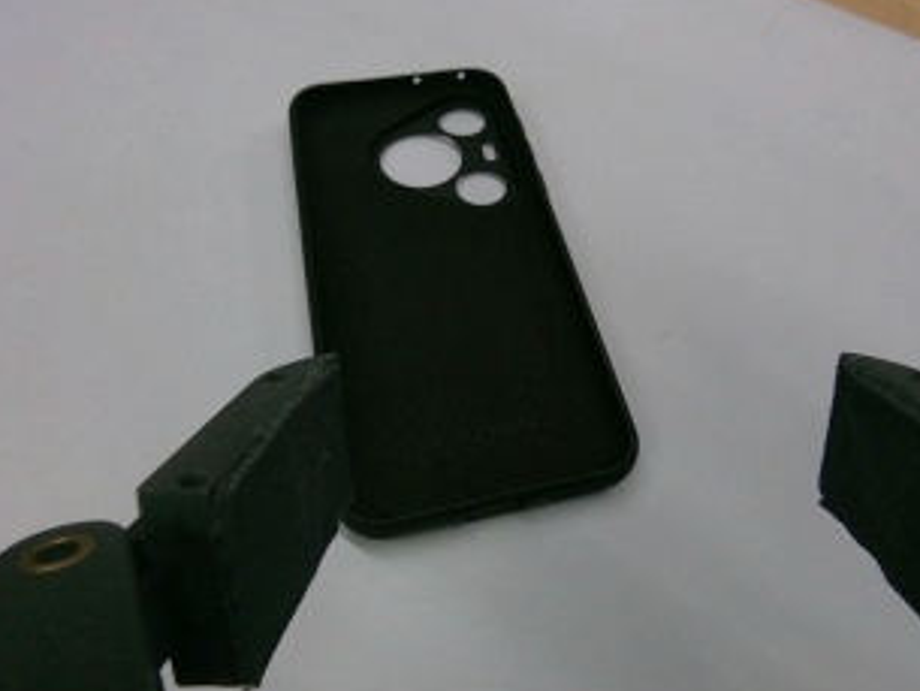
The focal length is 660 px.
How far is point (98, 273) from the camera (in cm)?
20.0
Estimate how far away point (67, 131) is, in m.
0.233
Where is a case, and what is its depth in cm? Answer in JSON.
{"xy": [490, 426], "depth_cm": 17.7}
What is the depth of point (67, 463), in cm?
16.6
